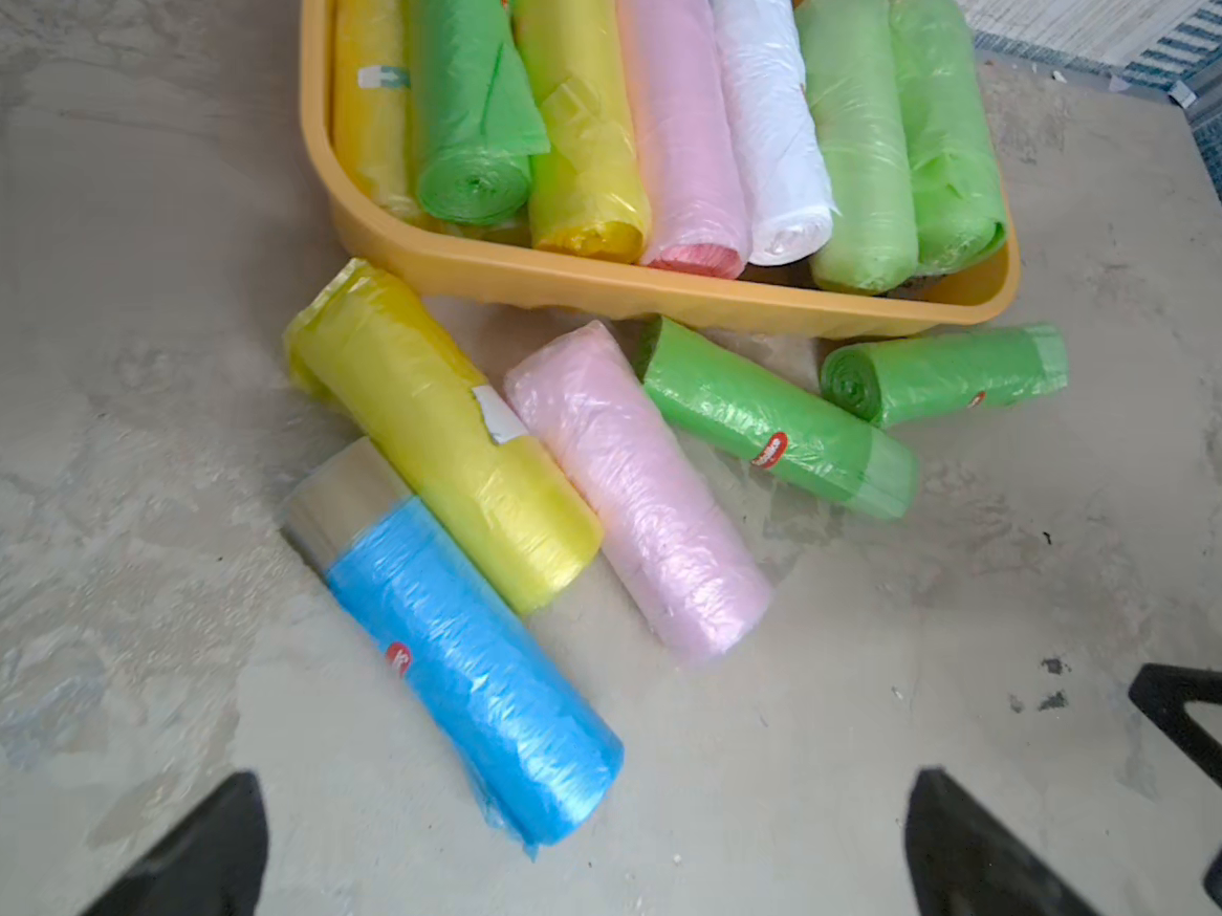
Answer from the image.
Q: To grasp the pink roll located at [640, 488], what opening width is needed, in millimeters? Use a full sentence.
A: The physical width of the pink roll located at [640, 488] comes out to 42 millimeters.
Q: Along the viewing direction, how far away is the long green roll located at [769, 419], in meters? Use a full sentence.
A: In camera coordinates, the long green roll located at [769, 419] has a depth of 0.314 meters.
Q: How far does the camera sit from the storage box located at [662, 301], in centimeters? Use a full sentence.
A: The camera sees the storage box located at [662, 301] at a depth of 28.9 centimeters.
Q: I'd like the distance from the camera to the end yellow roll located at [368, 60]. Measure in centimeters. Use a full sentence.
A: Measured from the camera, the end yellow roll located at [368, 60] is 28.5 centimeters away.
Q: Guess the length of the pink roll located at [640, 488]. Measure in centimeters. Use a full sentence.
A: In the real world, the longest dimension of the pink roll located at [640, 488] is about 13.3 centimeters.
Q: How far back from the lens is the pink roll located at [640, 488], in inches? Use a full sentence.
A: Along the camera's viewing axis, the pink roll located at [640, 488] is 10.8 inches out.
